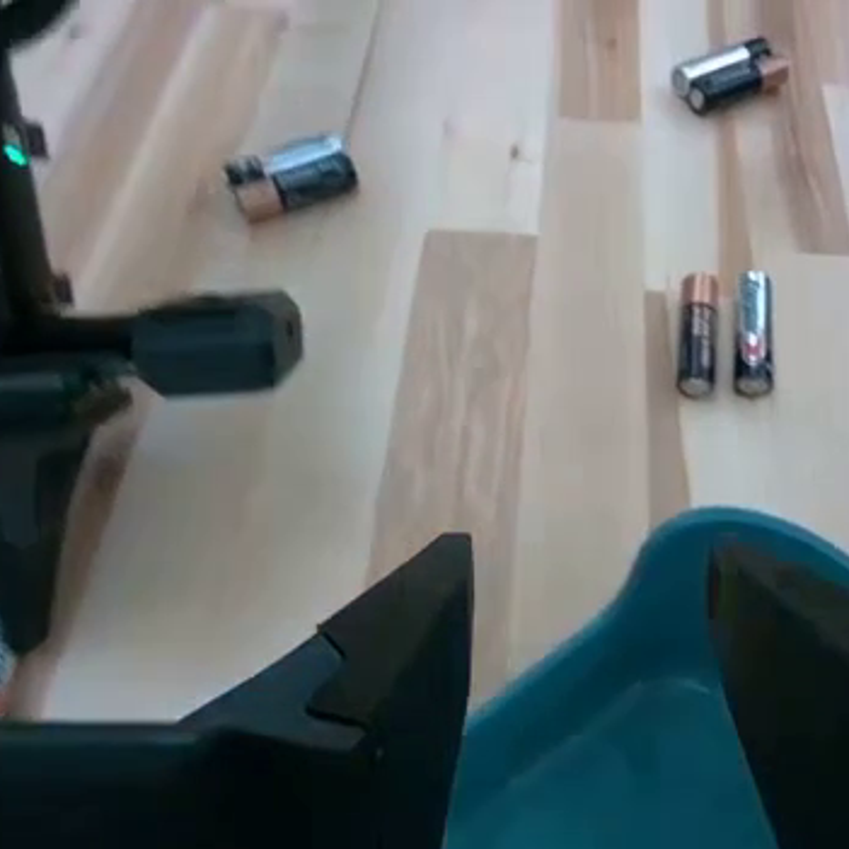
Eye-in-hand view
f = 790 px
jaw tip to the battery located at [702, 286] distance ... 21.3 centimetres
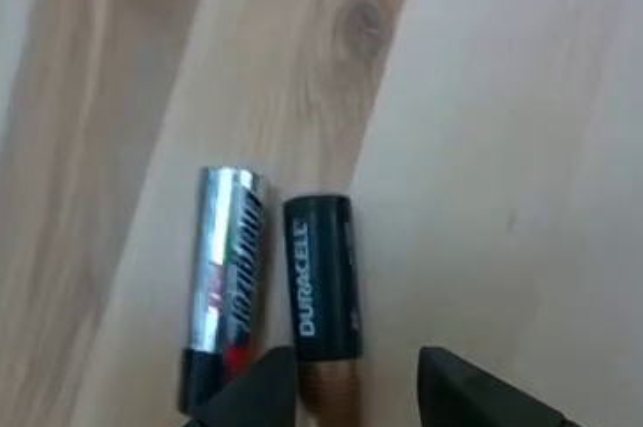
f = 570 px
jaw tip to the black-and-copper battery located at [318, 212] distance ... 3.2 centimetres
